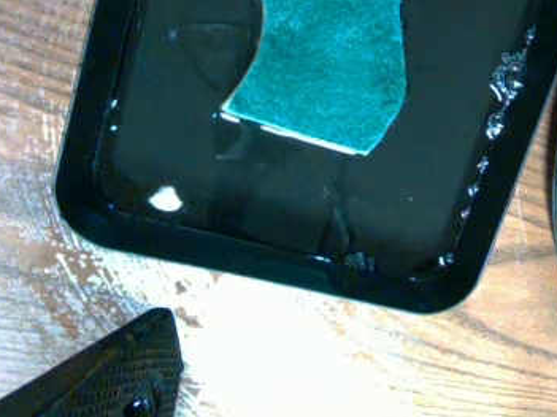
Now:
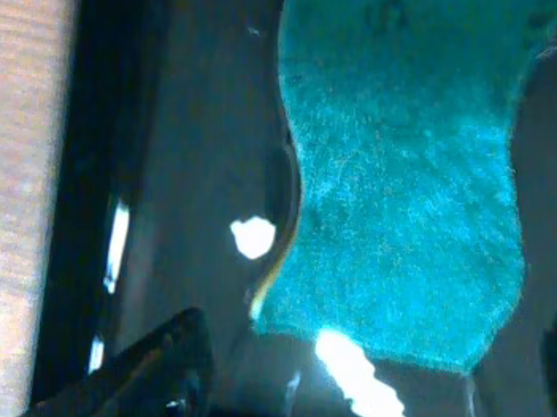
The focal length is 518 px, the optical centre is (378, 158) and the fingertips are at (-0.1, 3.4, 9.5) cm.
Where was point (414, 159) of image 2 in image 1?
[341, 1]
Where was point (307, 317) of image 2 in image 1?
[263, 105]
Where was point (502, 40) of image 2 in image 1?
out of view
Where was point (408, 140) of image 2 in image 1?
out of view
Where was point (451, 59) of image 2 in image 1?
out of view
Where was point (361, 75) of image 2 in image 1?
out of view
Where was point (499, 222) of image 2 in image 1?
[391, 52]
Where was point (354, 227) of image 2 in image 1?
[298, 45]
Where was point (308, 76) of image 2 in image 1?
out of view
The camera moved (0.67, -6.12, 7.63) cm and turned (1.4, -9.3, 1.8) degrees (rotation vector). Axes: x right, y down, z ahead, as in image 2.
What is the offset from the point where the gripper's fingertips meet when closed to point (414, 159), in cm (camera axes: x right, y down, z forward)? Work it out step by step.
In image 1: (341, 1)
Lens distortion: small
Corrected for the turn = (341, 1) rotated by (-1.4, 9.3, -1.8) degrees = (421, 15)
Shift in y = 15 − 159 = -144 px
Pixels from centre = 15 − 158 = -143 px
Depth = (focal length × move down − pixels from centre × move ahead) ÷ shift = (518 × (-6.12) − (-143) × 7.63) ÷ (-144) = (-3170.16 − (-1091.09)) ÷ (-144) = -2079.07 ÷ (-144) = 14.4 cm
Right of the camera = (x − centre x) × depth ÷ focal length = (414 − 378) × 14.4 ÷ 518 = 1.0 cm
Down from the camera = (y − centre y) × depth ÷ focal length = (159 − 158) × 14.4 ÷ 518 = 0.0 cm
Offset = (right, down, depth) − fingertips = (1.0, 0.0, 14.4) − (-0.1, 3.4, 9.5) = (1.1, -3.4, 4.9) cm
Between the fingers? no
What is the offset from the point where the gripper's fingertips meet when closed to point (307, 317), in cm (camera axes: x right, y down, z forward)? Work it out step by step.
In image 1: (263, 105)
Lens distortion: small
Corrected for the turn = (263, 105) rotated by (-1.4, 9.3, -1.8) degrees = (348, 121)
Shift in y = 121 − 317 = -196 px
Pixels from centre = 121 − 158 = -37 px
Depth = (focal length × move down − pixels from centre × move ahead) ÷ shift = (518 × (-6.12) − (-37) × 7.63) ÷ (-196) = (-3170.16 − (-282.31)) ÷ (-196) = -2887.85 ÷ (-196) = 14.7 cm
Right of the camera = (x − centre x) × depth ÷ focal length = (307 − 378) × 14.7 ÷ 518 = -2.0 cm
Down from the camera = (y − centre y) × depth ÷ focal length = (317 − 158) × 14.7 ÷ 518 = 4.5 cm
Offset = (right, down, depth) − fingertips = (-2.0, 4.5, 14.7) − (-0.1, 3.4, 9.5) = (-1.9, 1.1, 5.2) cm
Between the fingers? no
